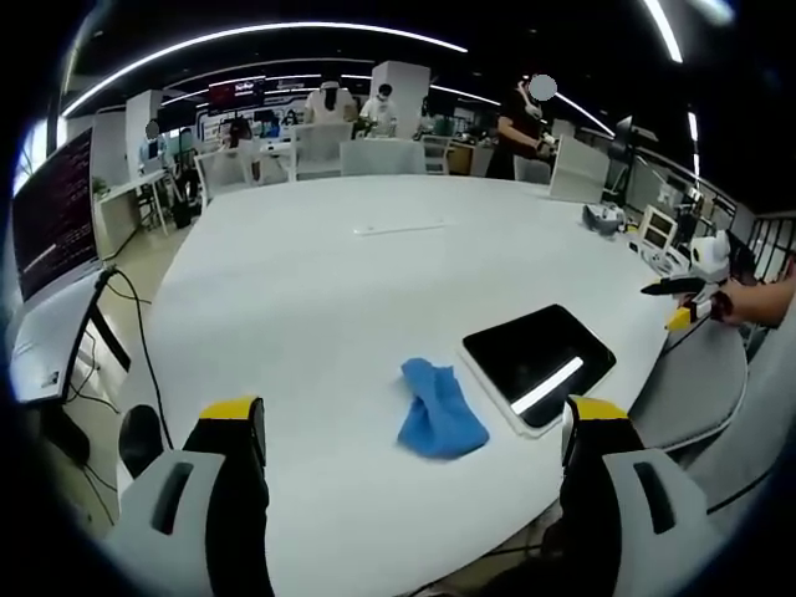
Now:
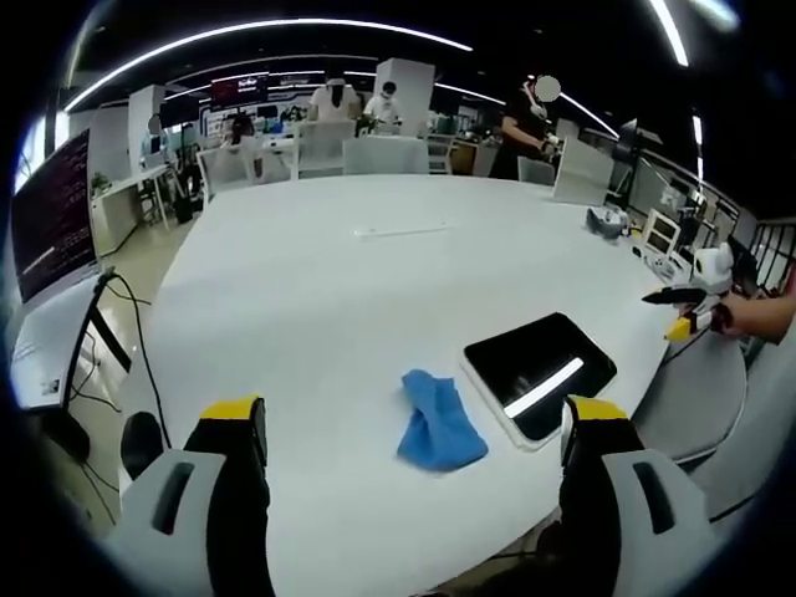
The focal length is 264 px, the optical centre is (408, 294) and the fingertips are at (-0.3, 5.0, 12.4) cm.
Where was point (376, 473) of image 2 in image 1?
[376, 463]
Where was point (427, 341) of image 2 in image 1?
[426, 334]
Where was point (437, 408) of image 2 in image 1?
[437, 396]
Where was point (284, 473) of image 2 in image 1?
[283, 466]
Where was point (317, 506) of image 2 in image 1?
[317, 497]
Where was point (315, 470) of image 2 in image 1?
[315, 460]
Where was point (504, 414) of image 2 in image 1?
[504, 402]
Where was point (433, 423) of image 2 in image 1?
[433, 410]
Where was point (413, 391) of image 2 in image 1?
[413, 379]
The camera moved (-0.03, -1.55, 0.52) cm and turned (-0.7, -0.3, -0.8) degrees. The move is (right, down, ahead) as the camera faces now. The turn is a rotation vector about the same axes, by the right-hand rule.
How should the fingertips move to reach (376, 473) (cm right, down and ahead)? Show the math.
Match in image 1: (376, 463)
Lens distortion: too large to triangulate
Depth ≈ 22.3 cm
Right of the camera ≈ -3.3 cm
Down from the camera ≈ 18.3 cm
Offset = (right, down, depth) - fingertips = (-3.3, 18.3, 22.3) - (-0.3, 5.0, 12.4) = (-3.0, 13.3, 9.9) cm
Between the fingers? no
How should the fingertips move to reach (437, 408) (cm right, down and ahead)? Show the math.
Match in image 1: (437, 396)
Lens distortion: too large to triangulate
Depth ≈ 25.9 cm
Right of the camera ≈ 3.0 cm
Down from the camera ≈ 12.1 cm
Offset = (right, down, depth) - fingertips = (3.0, 12.1, 25.9) - (-0.3, 5.0, 12.4) = (3.3, 7.1, 13.5) cm
Between the fingers? no
